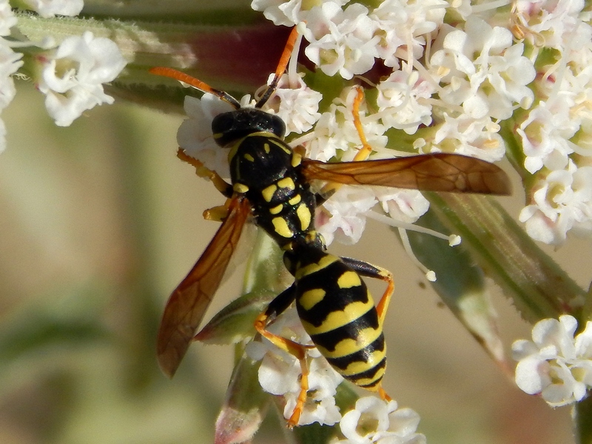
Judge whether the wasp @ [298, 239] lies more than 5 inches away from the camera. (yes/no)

no

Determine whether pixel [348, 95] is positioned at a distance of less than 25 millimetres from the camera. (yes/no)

no

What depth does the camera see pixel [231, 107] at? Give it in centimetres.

6.0 centimetres

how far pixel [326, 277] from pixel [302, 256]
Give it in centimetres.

0.3 centimetres

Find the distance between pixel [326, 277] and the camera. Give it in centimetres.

5.7 centimetres

